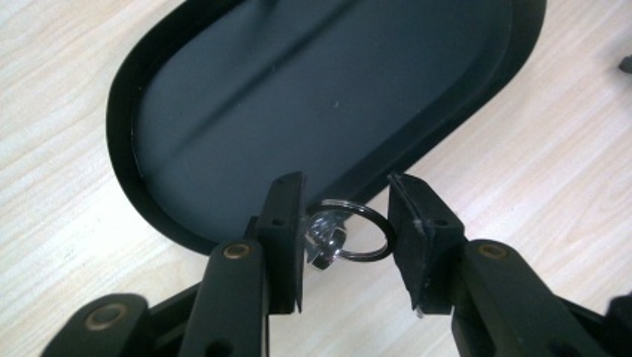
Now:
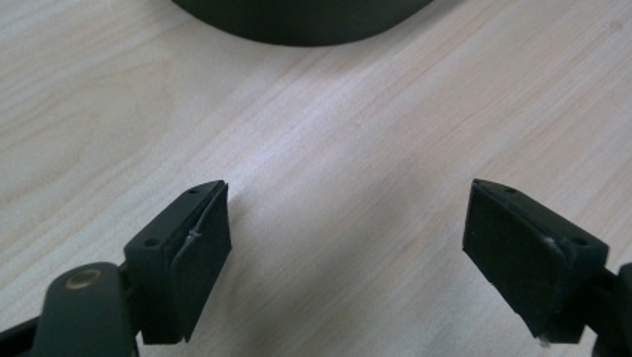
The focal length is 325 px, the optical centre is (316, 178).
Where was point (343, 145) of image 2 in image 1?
hidden
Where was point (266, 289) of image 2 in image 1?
out of view
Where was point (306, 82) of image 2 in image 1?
hidden
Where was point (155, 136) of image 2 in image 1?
hidden
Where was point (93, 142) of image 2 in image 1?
hidden
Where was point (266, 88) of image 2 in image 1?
hidden
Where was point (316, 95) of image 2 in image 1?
hidden
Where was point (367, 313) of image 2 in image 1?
out of view
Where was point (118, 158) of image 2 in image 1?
hidden
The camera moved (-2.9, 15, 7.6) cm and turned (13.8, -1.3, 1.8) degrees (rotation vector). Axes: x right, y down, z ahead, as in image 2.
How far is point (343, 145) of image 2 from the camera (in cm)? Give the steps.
In image 1: hidden, so can't triangulate
Estimated depth ≈ 12.1 cm
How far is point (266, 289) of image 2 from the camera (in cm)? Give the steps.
In image 1: out of view, so can't triangulate
Estimated depth ≈ 10.8 cm
